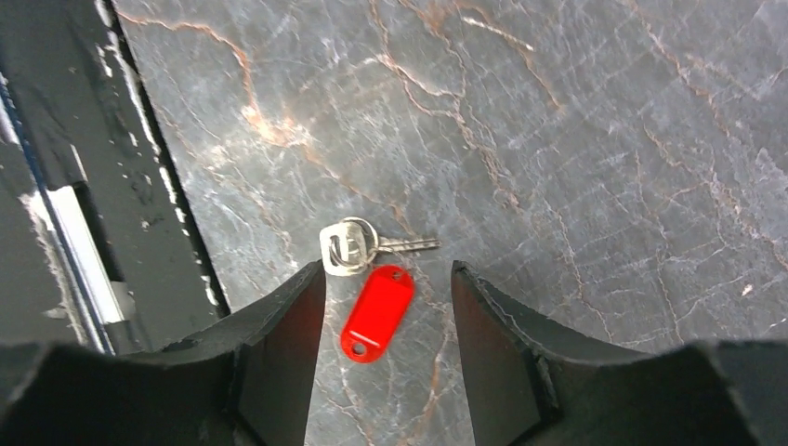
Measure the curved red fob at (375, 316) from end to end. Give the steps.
Real size ≈ 4.7 cm
Edge pixels: (354, 360), (400, 268)
Size in pixels = √((400 - 354)² + (360 - 268)²) = 103 px
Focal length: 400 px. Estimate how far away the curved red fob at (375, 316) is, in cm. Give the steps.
Depth = focal length × real size / size in pixels = 400 × 4.7 / 103 = 18.3 cm
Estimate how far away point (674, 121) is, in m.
0.170
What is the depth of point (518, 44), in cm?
17.3
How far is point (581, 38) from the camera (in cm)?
17.0
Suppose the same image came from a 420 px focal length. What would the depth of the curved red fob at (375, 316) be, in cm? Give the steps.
Depth = focal length × real size / size in pixels = 420 × 4.7 / 103 = 19.2 cm
